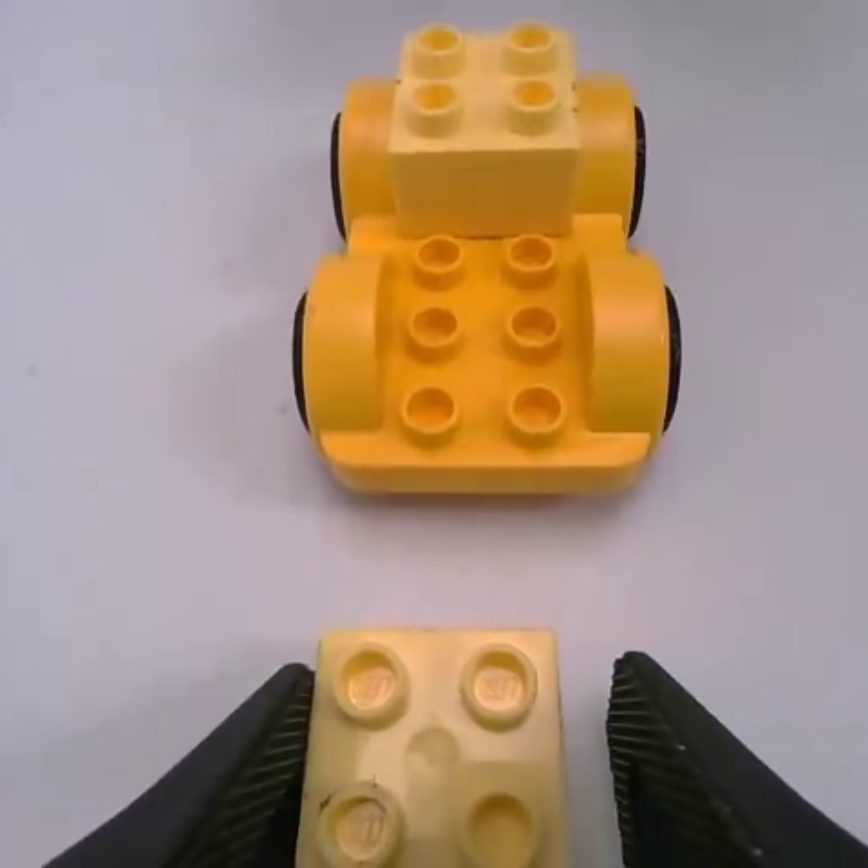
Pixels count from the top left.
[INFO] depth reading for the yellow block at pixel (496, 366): 4 inches
